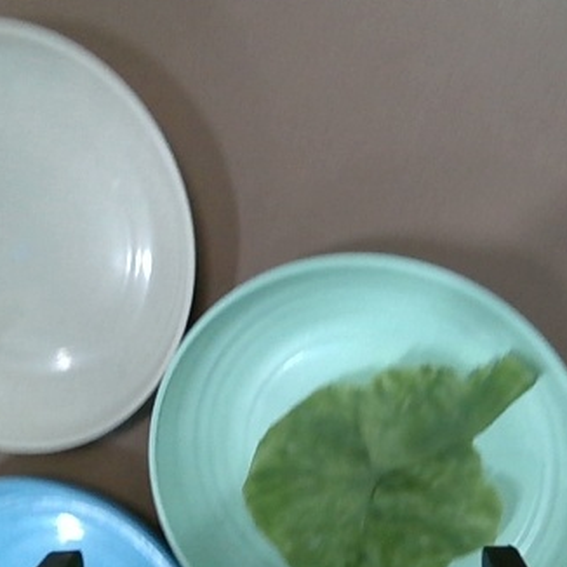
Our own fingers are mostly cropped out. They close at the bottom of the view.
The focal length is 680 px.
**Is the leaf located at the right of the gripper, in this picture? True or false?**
True.

